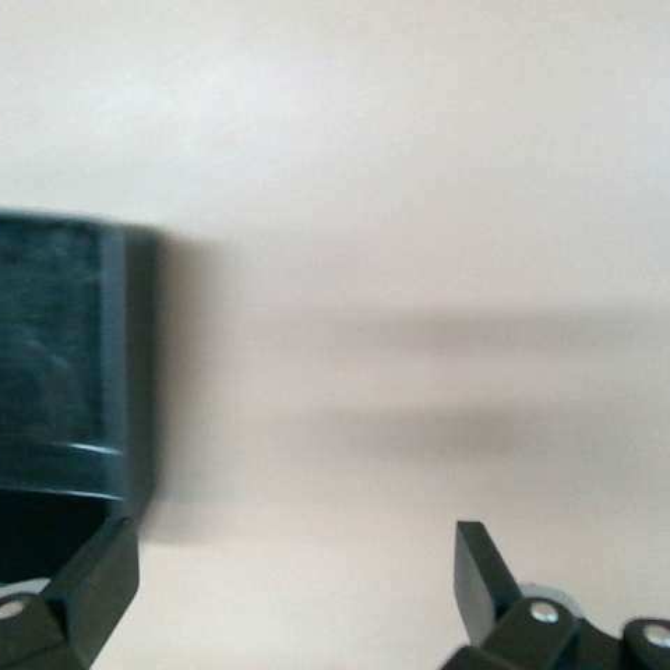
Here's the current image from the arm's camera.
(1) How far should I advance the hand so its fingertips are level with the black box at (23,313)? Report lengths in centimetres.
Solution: Approximately 24.5 centimetres.
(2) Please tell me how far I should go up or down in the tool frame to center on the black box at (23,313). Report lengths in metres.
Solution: You'd move 0.050 metres up.
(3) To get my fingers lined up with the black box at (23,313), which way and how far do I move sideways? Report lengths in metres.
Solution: Something like 0.222 metres to the left.
